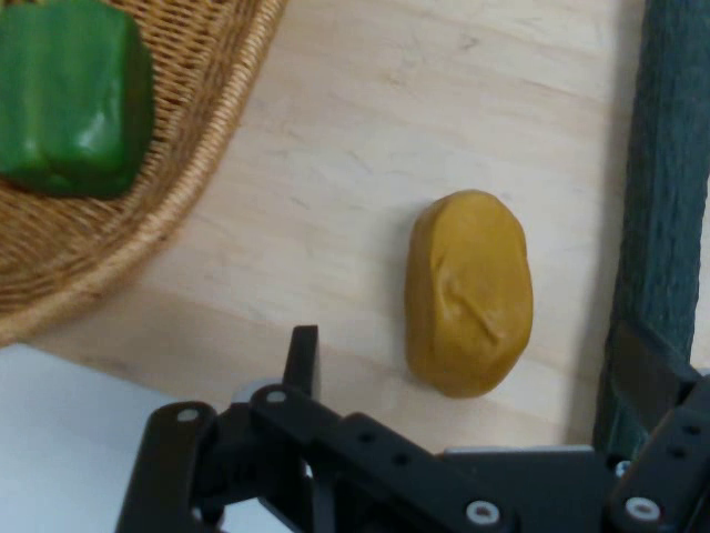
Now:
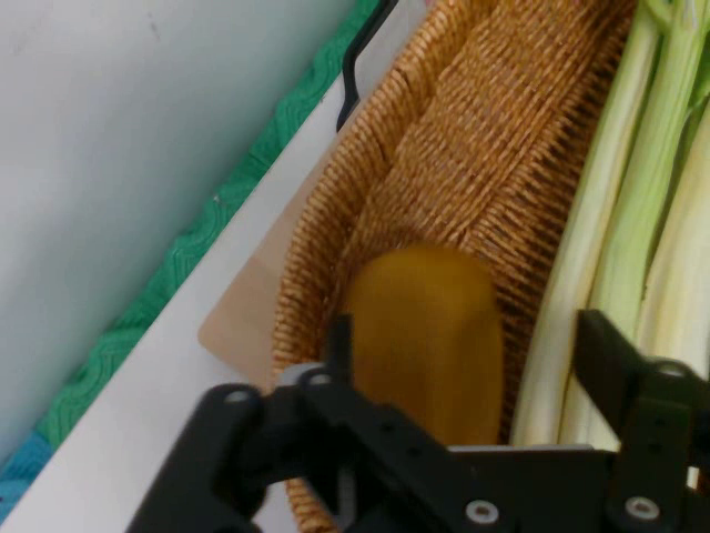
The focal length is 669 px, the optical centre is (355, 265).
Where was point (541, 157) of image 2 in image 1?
out of view
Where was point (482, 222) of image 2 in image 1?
out of view
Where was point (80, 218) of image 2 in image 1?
out of view
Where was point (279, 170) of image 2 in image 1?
out of view
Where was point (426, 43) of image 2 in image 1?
out of view
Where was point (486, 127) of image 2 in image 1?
out of view
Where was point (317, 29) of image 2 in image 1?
out of view
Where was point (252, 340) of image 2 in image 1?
out of view
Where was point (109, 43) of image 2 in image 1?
out of view
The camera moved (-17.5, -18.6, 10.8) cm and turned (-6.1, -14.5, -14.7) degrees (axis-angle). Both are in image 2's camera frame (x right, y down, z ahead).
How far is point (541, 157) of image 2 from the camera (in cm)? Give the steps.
Same point in image 1: out of view, so can't triangulate
Depth by eye ~ 27.1 cm
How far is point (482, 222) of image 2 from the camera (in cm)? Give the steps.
Same point in image 1: out of view, so can't triangulate
Depth by eye ~ 26.7 cm
